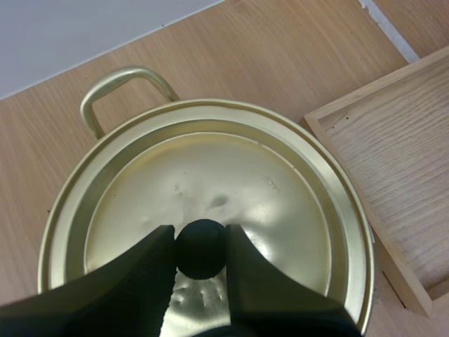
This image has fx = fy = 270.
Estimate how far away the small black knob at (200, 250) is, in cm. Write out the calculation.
Real span ≈ 2.6 cm
Opposite edges: (200, 220), (200, 279)
Apparent span = 279 - 220 = 59 px
Depth = focal length × real span / apparent span = 270 × 2.6 / 59 = 11.9 cm
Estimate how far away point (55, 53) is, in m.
0.251
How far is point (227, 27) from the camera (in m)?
0.260
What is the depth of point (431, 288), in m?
0.194
